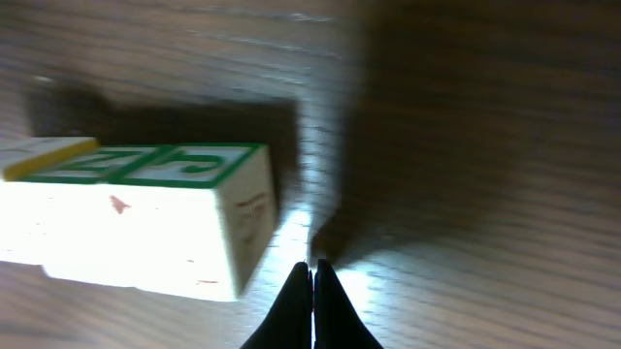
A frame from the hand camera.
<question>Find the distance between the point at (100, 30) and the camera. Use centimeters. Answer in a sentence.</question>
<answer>The distance from the camera to the point at (100, 30) is 9 centimeters.</answer>
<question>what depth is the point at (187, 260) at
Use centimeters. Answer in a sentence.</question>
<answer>The camera sees the point at (187, 260) at a depth of 7 centimeters.</answer>
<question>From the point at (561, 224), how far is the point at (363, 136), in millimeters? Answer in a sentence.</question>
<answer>The point at (561, 224) and the point at (363, 136) sit about 54 millimeters from each other.</answer>
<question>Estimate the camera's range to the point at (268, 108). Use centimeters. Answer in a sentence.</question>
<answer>The point at (268, 108) appears at a camera distance of 8 centimeters.</answer>
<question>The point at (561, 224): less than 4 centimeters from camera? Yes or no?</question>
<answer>no</answer>
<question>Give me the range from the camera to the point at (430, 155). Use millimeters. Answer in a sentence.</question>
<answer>The point at (430, 155) sits 79 millimeters from the camera.</answer>
